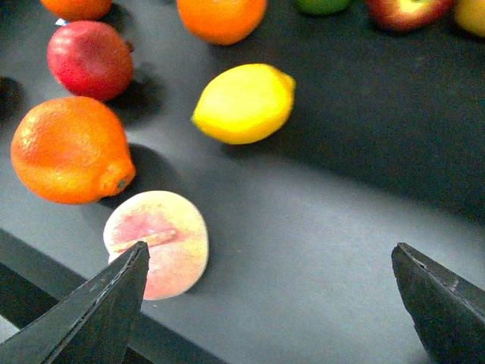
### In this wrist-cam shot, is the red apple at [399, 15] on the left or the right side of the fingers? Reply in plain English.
Right, no doubt.

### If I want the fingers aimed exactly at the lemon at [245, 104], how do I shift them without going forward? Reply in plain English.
Needs 0.3 in to the left and 0.3 in up to point at the lemon at [245, 104].

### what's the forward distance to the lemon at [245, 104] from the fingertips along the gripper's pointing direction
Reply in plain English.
About 6.2 in.

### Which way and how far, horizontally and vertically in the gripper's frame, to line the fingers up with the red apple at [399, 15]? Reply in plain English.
In gripper coordinates, pointing the fingers straight at the red apple at [399, 15] calls for a shift of 5.3 in to the right and 2.7 in up.

